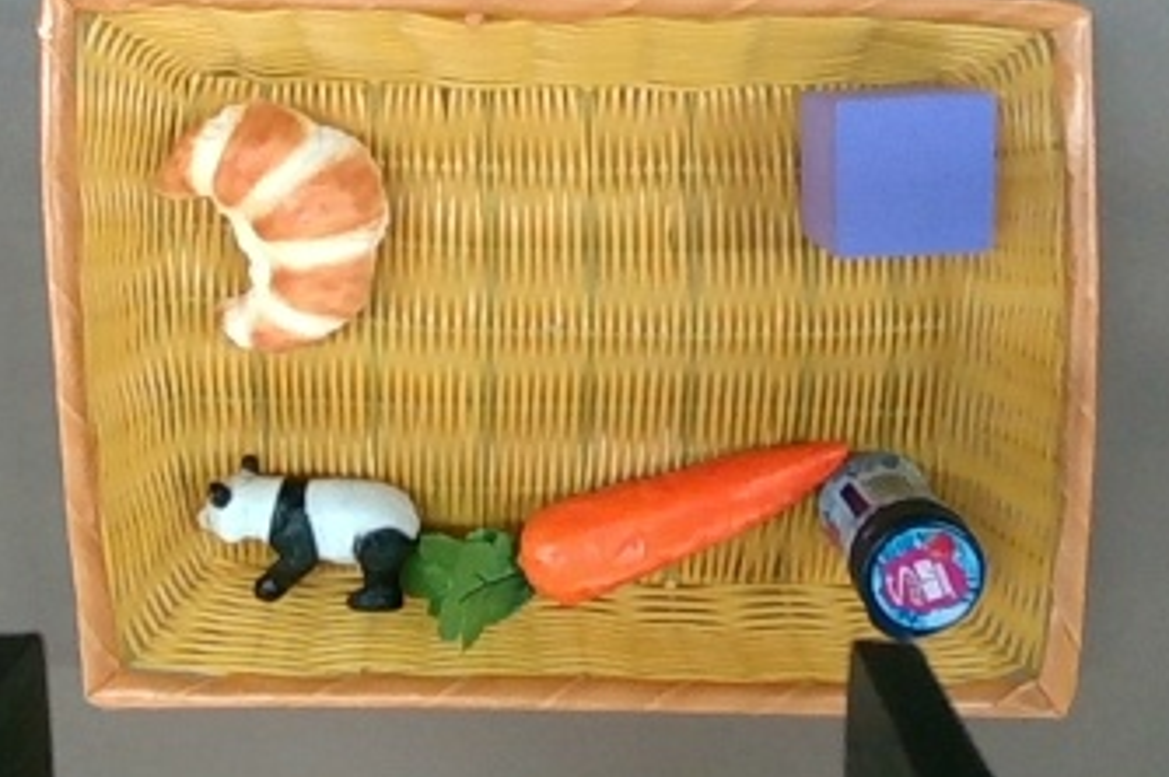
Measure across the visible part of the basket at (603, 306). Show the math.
Actual size ≈ 39.3 cm
Edge pixels: (54, 341), (1093, 353)
Size in the image = √((1093 - 54)² + (353 - 341)²) = 1039 px
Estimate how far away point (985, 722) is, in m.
0.603
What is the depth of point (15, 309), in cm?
57.6
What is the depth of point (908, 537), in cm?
49.8
